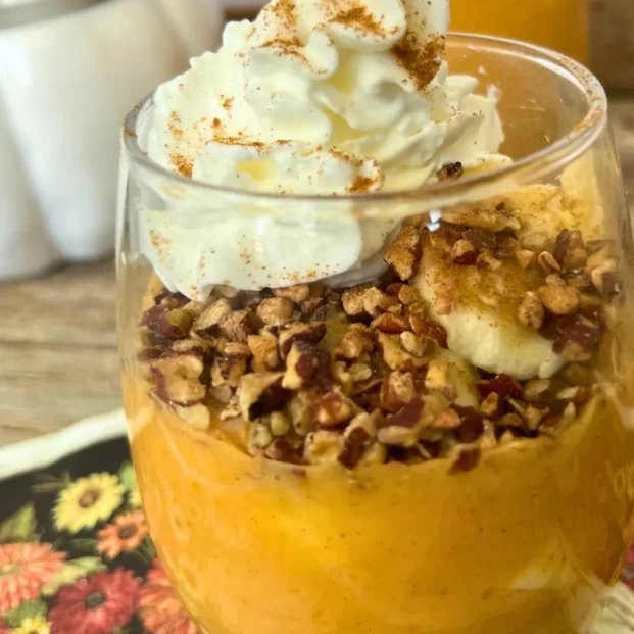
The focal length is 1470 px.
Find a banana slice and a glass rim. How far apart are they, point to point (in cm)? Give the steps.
Banana slice: pixel (496, 281), depth ≈ 25.2 cm
Glass rim: pixel (419, 195), depth ≈ 23.4 cm
Gap in the image plane ≈ 1.9 cm
Depth gap = 25.2 − 23.4 = 1.8 cm
Distance = √(gap in the image plane² + depth gap²) = √(1.9² + 1.8²) = 2.6 cm
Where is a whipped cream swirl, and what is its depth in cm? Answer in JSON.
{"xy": [313, 123], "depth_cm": 26.4}
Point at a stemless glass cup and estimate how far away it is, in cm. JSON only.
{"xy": [442, 468], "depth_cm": 23.9}
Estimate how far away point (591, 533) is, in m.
0.27
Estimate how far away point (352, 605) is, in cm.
25.0
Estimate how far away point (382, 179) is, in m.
0.26
